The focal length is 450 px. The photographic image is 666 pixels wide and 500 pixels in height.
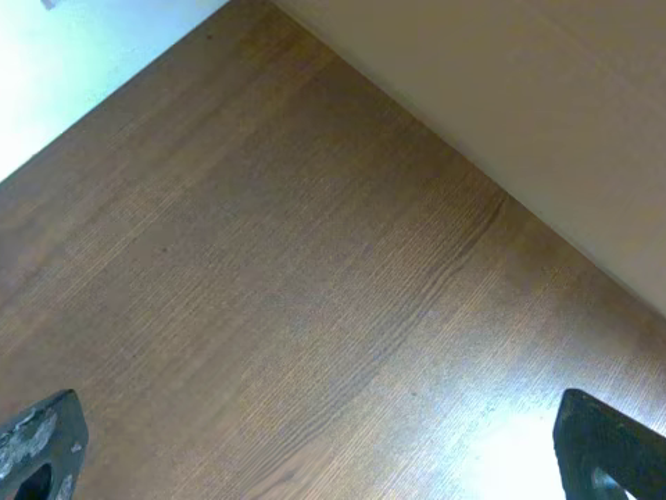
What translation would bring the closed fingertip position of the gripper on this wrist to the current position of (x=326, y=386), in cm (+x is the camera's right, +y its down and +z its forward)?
(-0.4, 9.9, 34.4)

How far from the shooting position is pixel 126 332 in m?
0.43

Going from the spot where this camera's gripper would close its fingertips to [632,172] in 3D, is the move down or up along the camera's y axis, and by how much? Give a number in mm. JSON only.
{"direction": "up", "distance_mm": 99}

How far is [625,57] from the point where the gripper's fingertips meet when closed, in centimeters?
34.8

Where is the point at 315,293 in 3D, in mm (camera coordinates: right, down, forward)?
(-18, 45, 463)

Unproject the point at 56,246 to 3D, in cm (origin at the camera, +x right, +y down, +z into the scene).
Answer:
(-28.3, -0.4, 45.2)

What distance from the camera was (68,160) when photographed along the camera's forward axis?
478mm

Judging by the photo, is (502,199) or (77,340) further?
(502,199)

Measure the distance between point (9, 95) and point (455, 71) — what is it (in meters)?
0.42

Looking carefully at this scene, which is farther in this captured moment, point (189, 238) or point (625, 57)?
point (189, 238)

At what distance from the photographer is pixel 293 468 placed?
1.363 ft

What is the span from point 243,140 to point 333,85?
0.13 metres

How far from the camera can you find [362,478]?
41.8 cm

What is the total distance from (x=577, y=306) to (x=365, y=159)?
0.28m

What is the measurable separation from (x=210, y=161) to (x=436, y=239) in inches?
10.30

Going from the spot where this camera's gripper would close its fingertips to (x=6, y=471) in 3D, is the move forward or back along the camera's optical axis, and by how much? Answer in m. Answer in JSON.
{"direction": "back", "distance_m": 0.026}

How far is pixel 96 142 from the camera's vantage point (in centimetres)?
48.7

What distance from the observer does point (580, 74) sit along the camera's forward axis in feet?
1.15

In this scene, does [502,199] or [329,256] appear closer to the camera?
[329,256]

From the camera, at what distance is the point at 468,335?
0.47 meters

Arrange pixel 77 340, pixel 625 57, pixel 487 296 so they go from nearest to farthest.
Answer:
pixel 625 57 < pixel 77 340 < pixel 487 296

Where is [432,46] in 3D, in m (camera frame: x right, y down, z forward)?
(0.096, -0.198, 0.437)

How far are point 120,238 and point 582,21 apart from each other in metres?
0.45

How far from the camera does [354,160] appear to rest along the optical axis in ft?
1.67

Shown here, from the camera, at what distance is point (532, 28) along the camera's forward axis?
350mm

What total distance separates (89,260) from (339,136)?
0.976ft

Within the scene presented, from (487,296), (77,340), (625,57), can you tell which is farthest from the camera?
(487,296)
